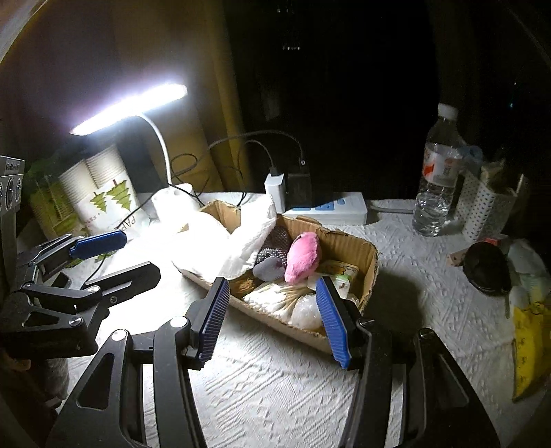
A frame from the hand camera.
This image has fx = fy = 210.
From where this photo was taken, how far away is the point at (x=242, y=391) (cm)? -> 17.5 cm.
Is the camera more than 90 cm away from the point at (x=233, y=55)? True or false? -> False.
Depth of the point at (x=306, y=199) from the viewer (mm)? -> 357 mm.
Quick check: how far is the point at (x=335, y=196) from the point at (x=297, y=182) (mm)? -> 92 mm.
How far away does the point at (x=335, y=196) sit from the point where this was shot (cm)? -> 38.7 cm.
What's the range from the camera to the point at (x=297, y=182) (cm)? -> 34.1 cm.
